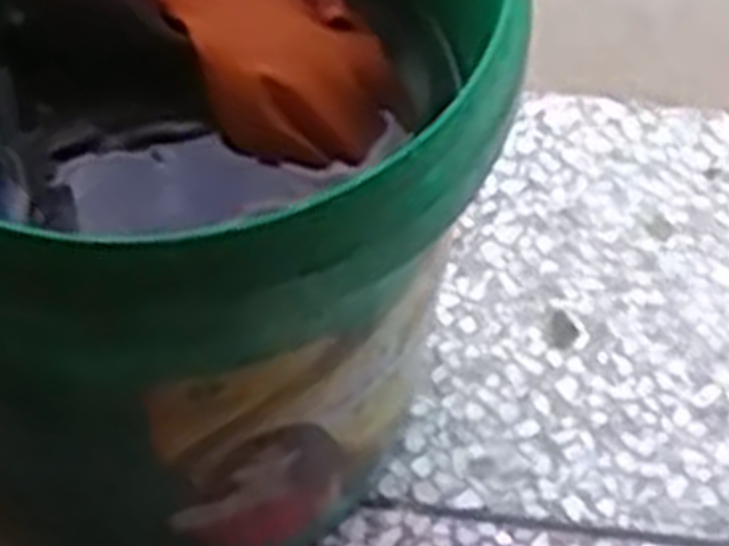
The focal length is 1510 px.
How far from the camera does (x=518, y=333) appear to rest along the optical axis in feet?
3.088

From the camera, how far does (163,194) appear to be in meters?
0.684

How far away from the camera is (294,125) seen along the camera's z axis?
691 mm

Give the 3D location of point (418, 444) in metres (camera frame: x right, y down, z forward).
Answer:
(0.032, 0.101, 0.902)

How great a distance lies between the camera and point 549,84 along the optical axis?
1081mm

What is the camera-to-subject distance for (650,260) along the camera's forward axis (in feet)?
3.178

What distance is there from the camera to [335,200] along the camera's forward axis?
535 mm

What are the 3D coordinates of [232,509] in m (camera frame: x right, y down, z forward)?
(-0.067, 0.119, 0.766)

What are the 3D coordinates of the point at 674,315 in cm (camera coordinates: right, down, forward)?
(19.3, 2.6, 94.7)

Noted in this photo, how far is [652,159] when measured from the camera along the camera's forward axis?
1.018 m

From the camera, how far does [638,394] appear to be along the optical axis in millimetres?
918

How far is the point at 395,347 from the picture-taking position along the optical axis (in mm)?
704
